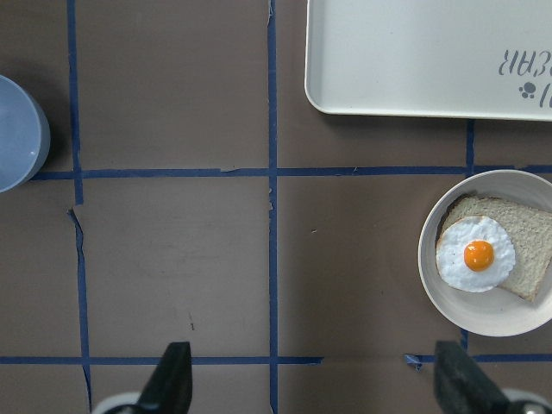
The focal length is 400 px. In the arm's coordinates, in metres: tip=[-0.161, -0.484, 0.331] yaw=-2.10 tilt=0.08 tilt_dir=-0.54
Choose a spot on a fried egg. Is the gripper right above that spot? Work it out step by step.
Fried egg: pixel (476, 254)
Spot straight below the gripper: (290, 246)
Gap right in the picture ≈ 0.215 m
Gap up in the picture ≈ -0.010 m
Picture right, in the arm's axes = (cos(yaw), sin(yaw)) = (cos(-2.10), sin(-2.10)) = (-0.505, -0.863)
Picture up, in the arm's axes = (-sin(yaw), cos(yaw)) = (0.863, -0.505)
Move = gap right * picture right + gap up * picture up = 0.215 * (-0.505, -0.863) + (-0.010) * (0.863, -0.505) = (-0.117, -0.180) m
Goal = tip + move = (-0.161, -0.484) + (-0.117, -0.180) = (-0.278, -0.664) m
Length of the move = sqrt((-0.117)^2 + (-0.180)^2) = 0.215 m
Lined up (within 0.02 m)? 0.215 >= 0.02, so no
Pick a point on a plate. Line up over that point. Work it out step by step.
Plate: pixel (495, 312)
Spot straight below the gripper: (290, 246)
Gap right in the picture ≈ 0.255 m
Gap up in the picture ≈ -0.089 m
Picture right, in the arm's axes = (cos(yaw), sin(yaw)) = (cos(-2.10), sin(-2.10)) = (-0.505, -0.863)
Picture up, in the arm's axes = (-sin(yaw), cos(yaw)) = (0.863, -0.505)
Move = gap right * picture right + gap up * picture up = 0.255 * (-0.505, -0.863) + (-0.089) * (0.863, -0.505) = (-0.206, -0.175) m
Goal = tip + move = (-0.161, -0.484) + (-0.206, -0.175) = (-0.367, -0.659) m
Length of the move = sqrt((-0.206)^2 + (-0.175)^2) = 0.270 m
Lined up before moving (within 0.02 m)? 0.270 >= 0.02, so no
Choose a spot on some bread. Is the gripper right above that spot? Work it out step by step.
Bread: pixel (528, 224)
Spot straight below the gripper: (290, 246)
Gap right in the picture ≈ 0.285 m
Gap up in the picture ≈ 0.022 m
Picture right, in the arm's axes = (cos(yaw), sin(yaw)) = (cos(-2.10), sin(-2.10)) = (-0.505, -0.863)
Picture up, in the arm's axes = (-sin(yaw), cos(yaw)) = (0.863, -0.505)
Move = gap right * picture right + gap up * picture up = 0.285 * (-0.505, -0.863) + 0.022 * (0.863, -0.505) = (-0.125, -0.257) m
Goal = tip + move = (-0.161, -0.484) + (-0.125, -0.257) = (-0.286, -0.741) m
Length of the move = sqrt((-0.125)^2 + (-0.257)^2) = 0.286 m
Lined up (within 0.02 m)? 0.286 >= 0.02, so no
